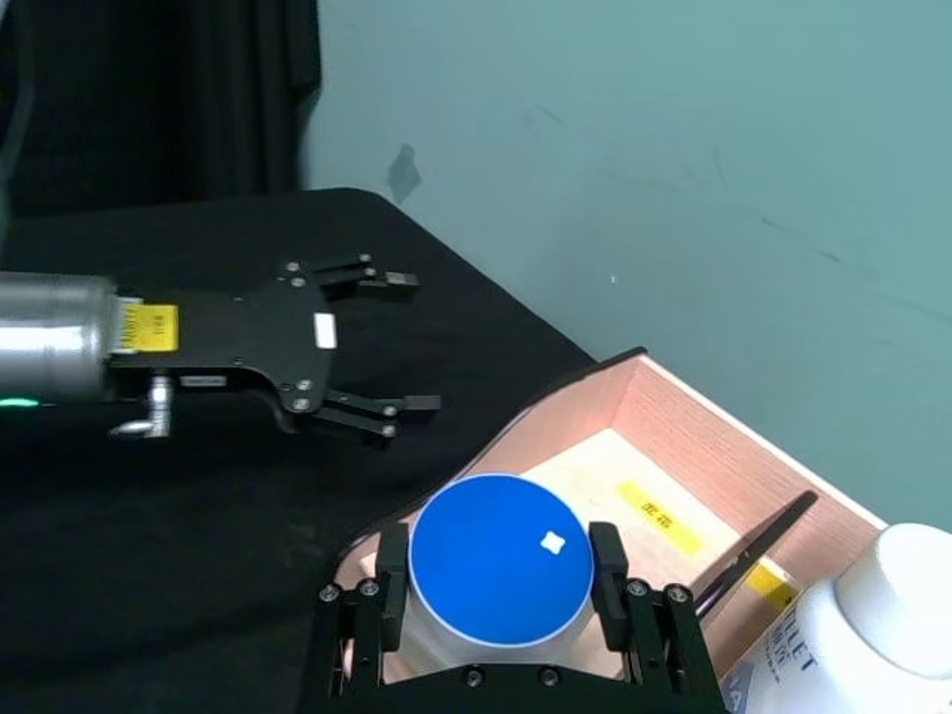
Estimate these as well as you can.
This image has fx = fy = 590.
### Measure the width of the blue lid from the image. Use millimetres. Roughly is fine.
about 46 mm

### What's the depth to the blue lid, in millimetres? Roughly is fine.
about 149 mm

